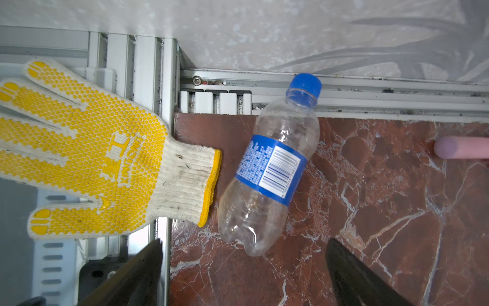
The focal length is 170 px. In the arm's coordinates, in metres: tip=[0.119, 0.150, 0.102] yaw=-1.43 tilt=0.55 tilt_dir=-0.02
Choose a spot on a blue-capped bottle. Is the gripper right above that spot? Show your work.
Blue-capped bottle: pixel (255, 200)
Where the gripper would land: (236, 224)
Gap right in the picture ≈ 0.015 m
Gap up in the picture ≈ 0.018 m
Picture right, in the arm's axes = (cos(yaw), sin(yaw)) = (cos(-1.43), sin(-1.43)) = (0.140, -0.990)
Picture up, in the arm's axes = (-sin(yaw), cos(yaw)) = (0.990, 0.140)
Move = gap right · picture right + gap up · picture up = 0.015 · (0.140, -0.990) + 0.018 · (0.990, 0.140) = (0.020, -0.012) m
Goal = tip + move = (0.119, 0.150) + (0.020, -0.012) = (0.139, 0.138) m
Distance to move = √(0.020² + (-0.012)²) = 0.023 m
Lined up (within 0.02 m)? 0.023 ≥ 0.02, so no
